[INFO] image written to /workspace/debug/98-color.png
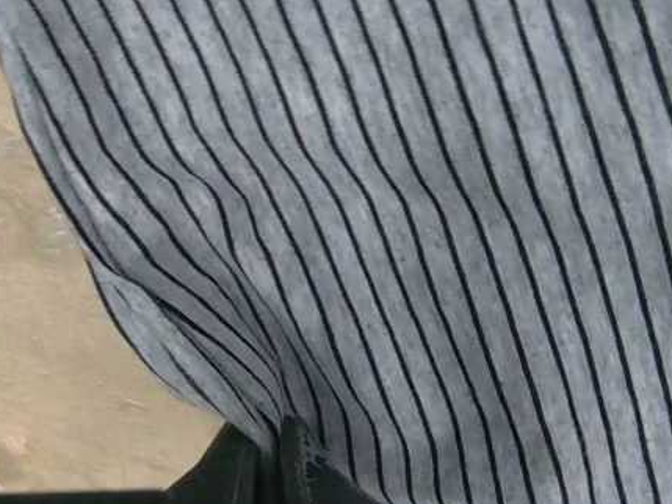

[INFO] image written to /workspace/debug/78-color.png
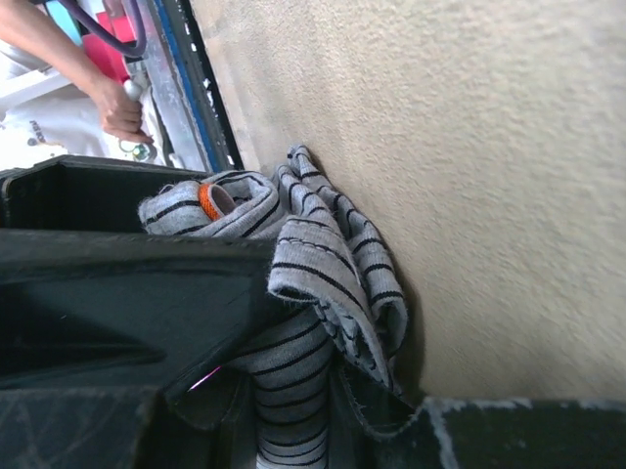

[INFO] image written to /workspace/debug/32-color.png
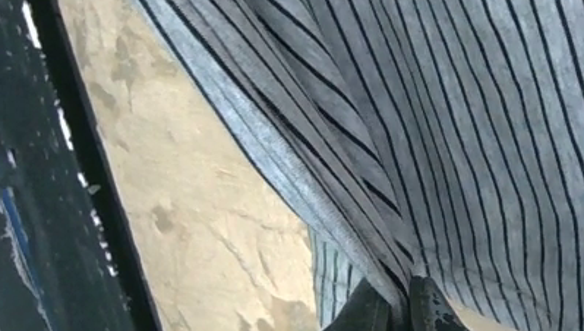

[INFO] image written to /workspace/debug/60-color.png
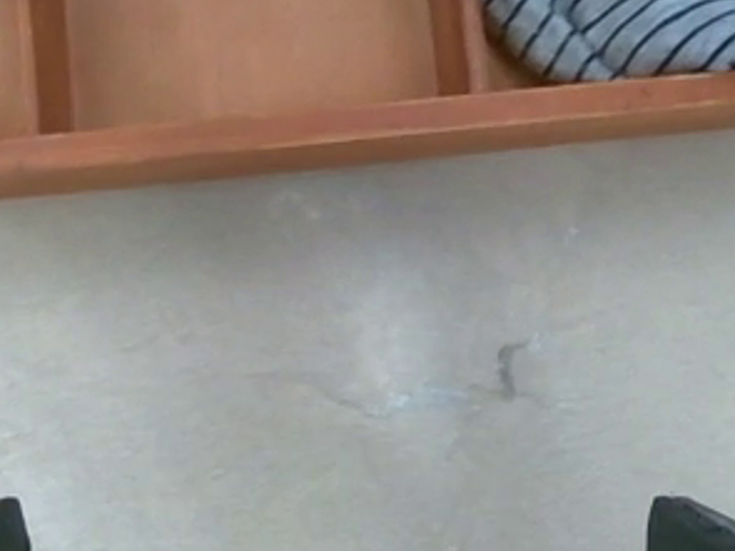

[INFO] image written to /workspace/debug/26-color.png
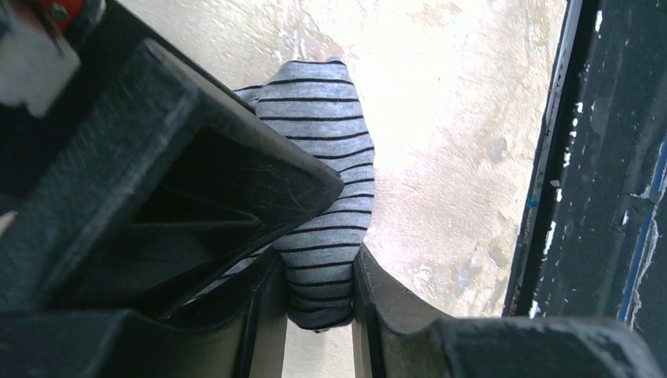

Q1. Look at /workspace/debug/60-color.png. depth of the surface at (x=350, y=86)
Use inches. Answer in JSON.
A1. {"result_in": 10}

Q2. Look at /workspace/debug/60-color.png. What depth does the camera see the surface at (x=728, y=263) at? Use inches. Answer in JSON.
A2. {"result_in": 10}

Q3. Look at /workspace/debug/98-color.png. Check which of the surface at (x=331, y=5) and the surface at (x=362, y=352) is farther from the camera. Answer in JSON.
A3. {"result": "surface at (x=362, y=352)"}

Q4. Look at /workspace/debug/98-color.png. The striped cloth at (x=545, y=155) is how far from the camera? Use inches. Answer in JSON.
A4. {"result_in": 5}

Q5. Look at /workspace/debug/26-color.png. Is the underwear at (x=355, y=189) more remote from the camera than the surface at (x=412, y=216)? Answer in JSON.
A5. {"result": false}

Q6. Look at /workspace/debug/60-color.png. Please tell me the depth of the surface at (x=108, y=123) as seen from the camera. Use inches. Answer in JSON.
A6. {"result_in": 10}

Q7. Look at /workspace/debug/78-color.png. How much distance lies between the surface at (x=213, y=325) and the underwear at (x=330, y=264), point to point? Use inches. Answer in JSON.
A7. {"result_in": 1}

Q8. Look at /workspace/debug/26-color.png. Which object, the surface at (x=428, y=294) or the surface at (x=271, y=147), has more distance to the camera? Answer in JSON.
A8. {"result": "surface at (x=428, y=294)"}

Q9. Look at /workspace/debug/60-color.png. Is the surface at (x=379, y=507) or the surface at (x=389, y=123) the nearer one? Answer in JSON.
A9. {"result": "surface at (x=389, y=123)"}

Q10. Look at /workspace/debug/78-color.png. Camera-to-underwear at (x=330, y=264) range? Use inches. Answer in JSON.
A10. {"result_in": 3}

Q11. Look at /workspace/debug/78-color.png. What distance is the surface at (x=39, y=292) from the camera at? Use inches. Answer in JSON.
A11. {"result_in": 3}

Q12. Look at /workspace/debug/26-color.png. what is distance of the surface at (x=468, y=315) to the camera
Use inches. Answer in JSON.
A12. {"result_in": 7}

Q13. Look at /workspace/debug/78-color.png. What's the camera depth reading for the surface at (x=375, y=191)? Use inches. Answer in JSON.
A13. {"result_in": 3}

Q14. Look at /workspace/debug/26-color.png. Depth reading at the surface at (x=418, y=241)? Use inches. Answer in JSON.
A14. {"result_in": 7}

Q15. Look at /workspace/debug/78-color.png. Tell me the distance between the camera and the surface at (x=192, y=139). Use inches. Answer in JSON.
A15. {"result_in": 14}

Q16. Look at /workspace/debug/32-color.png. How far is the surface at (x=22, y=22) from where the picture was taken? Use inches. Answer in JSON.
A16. {"result_in": 11}

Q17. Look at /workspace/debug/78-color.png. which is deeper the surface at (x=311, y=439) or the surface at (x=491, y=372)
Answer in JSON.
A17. {"result": "surface at (x=311, y=439)"}

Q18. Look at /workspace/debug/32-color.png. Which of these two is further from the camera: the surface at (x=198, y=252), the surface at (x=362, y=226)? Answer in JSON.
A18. {"result": "surface at (x=198, y=252)"}

